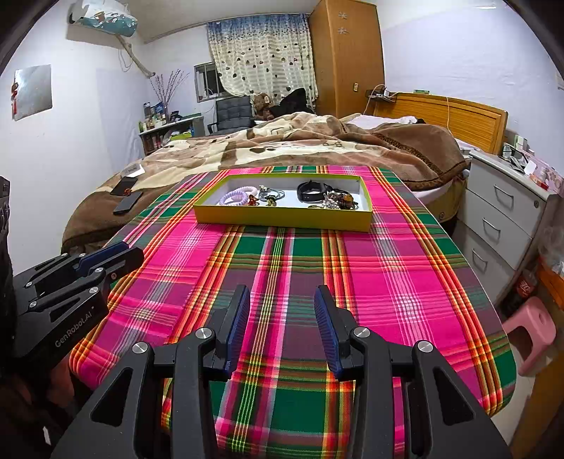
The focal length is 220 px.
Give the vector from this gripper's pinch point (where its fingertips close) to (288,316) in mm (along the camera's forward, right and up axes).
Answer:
(64, 6, -37)

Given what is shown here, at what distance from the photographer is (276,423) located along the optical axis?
4.36 inches

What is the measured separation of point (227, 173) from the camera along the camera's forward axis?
57.3cm

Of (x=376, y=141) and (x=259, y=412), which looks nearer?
(x=259, y=412)

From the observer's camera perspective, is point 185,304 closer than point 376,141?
Yes

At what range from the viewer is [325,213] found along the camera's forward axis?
0.290 meters

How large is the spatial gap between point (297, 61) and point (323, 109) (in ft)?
2.600

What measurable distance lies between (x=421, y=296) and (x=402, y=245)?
0.297 feet

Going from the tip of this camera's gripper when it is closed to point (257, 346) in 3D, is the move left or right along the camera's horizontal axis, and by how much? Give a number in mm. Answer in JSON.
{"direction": "left", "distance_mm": 20}

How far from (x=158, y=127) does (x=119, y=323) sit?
8.614ft

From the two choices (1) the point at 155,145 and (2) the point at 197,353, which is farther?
(1) the point at 155,145

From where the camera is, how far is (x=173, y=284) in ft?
0.775

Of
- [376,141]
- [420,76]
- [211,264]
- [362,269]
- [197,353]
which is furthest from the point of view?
[420,76]

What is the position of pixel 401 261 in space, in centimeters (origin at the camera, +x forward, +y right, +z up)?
(23.9, 15.0, -3.0)

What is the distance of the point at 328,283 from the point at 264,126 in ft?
4.995

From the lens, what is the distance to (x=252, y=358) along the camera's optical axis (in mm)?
159

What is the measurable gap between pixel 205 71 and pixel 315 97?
148.7 centimetres

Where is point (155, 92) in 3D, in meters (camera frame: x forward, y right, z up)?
(2.021, -1.632, 1.884)

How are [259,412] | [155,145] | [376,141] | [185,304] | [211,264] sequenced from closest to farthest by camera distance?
1. [259,412]
2. [185,304]
3. [211,264]
4. [376,141]
5. [155,145]

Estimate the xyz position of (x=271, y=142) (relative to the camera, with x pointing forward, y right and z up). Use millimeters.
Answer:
(1160, -48, 539)

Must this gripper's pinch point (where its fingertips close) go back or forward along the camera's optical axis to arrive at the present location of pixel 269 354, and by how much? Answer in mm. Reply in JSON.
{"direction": "forward", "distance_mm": 32}

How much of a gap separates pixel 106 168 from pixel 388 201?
220.6cm

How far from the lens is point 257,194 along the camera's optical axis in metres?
0.427

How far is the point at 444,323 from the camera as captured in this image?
15.7cm

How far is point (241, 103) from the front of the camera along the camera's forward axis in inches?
89.19

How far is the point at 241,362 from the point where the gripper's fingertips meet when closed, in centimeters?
7.8

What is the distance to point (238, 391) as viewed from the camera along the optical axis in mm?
134
